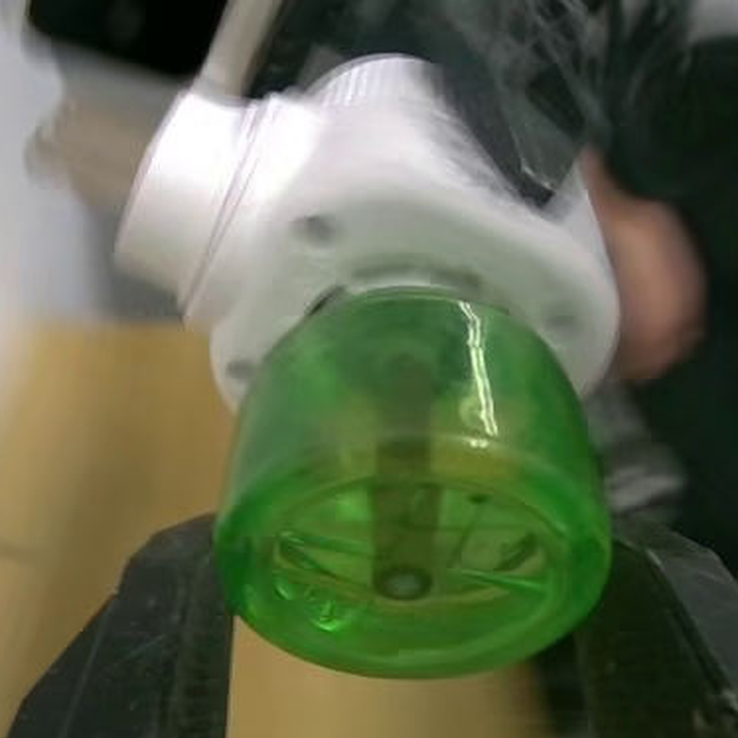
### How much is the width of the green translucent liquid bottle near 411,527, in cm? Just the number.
3.7

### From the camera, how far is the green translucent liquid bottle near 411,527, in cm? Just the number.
7.6

